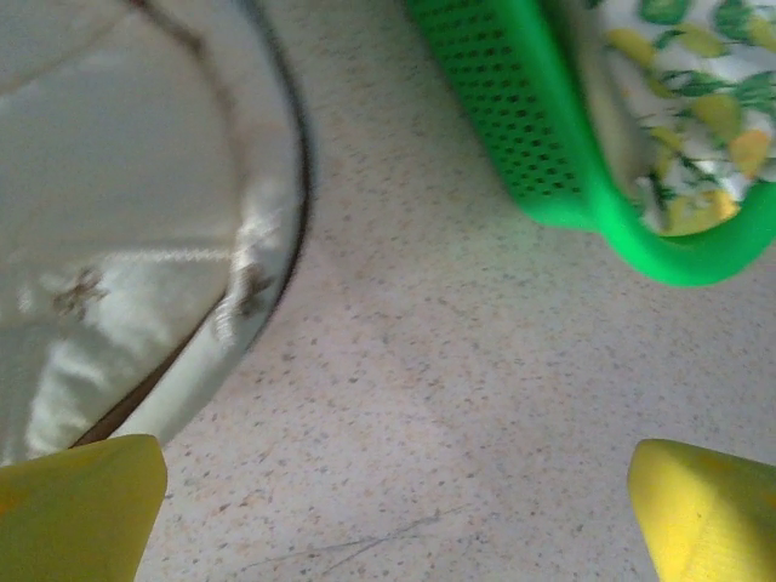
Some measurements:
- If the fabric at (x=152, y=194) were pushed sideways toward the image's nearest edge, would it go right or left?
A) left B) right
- A) left
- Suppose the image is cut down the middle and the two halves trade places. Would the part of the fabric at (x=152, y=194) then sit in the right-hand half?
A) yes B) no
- A) yes
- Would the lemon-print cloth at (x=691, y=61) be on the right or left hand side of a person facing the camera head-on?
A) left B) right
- A) left
